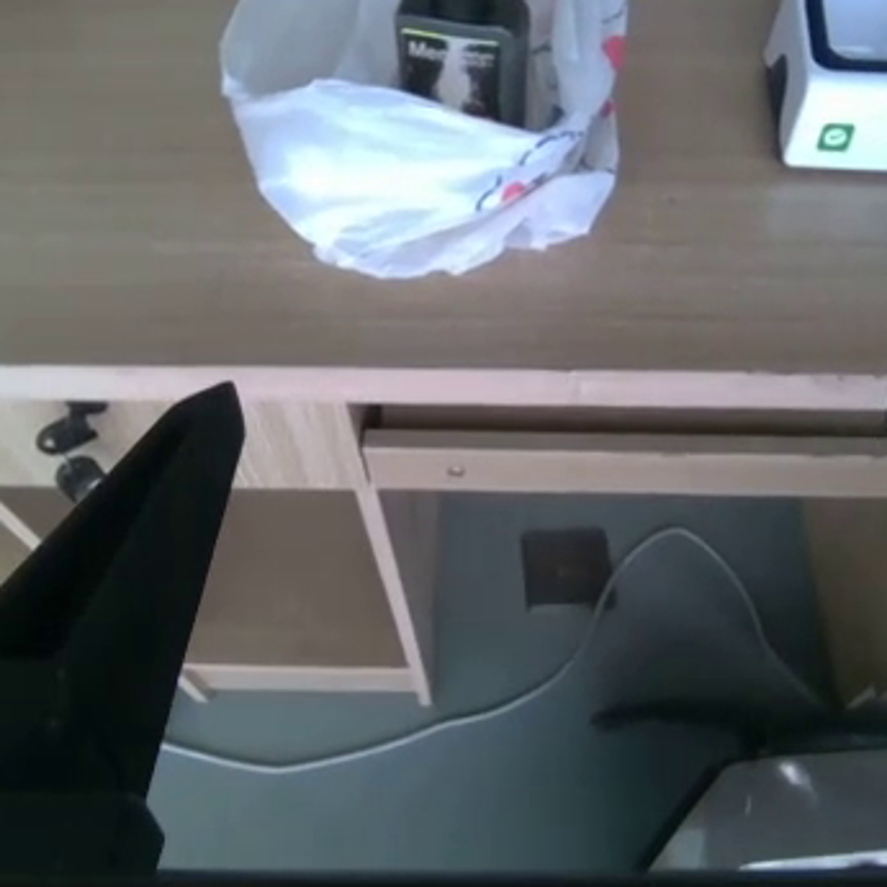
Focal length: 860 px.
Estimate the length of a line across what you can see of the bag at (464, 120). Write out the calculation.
Real span ≈ 19.7 cm
Edges: (237, 120), (615, 120)
Span in the image = 615 − 237 = 378 px
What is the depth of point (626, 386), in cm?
41.1
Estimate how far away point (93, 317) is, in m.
0.429
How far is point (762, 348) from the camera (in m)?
0.411
